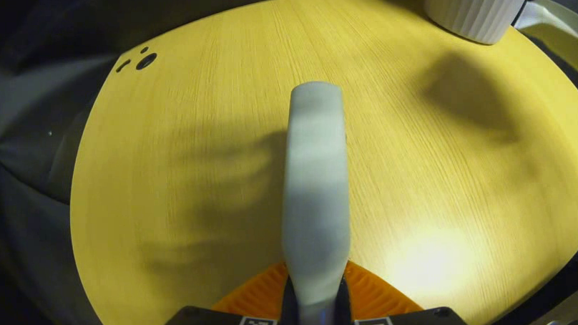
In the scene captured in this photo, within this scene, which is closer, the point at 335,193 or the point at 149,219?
the point at 335,193

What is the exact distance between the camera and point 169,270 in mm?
198

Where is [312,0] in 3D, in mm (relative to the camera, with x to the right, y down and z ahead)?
(37, -396, 375)

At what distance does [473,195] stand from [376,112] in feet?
0.482

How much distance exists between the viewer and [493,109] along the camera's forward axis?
20.4 cm

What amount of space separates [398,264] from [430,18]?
49.1 cm

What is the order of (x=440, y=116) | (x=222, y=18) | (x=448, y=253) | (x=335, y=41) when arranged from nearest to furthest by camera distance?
(x=448, y=253)
(x=440, y=116)
(x=335, y=41)
(x=222, y=18)

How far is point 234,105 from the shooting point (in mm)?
273

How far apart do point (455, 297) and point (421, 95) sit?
0.849ft

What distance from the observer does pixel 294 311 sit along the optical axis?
9.4cm

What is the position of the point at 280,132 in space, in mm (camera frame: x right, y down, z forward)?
(-9, -37, 244)

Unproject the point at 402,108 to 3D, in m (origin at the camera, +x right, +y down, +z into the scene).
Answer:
(0.127, -0.070, 0.228)

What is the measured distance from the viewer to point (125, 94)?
13.03 inches

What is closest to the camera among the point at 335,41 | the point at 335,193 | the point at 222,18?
the point at 335,193

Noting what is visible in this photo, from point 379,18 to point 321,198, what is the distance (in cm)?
40.7

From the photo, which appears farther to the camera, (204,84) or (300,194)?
(204,84)

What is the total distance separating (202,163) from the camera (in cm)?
24.6

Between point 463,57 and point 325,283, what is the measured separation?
397mm

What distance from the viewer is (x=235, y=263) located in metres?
0.194

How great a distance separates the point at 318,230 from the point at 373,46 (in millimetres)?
310

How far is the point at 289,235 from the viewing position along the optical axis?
109mm

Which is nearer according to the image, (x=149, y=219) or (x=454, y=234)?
(x=454, y=234)

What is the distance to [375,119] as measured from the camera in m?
0.226
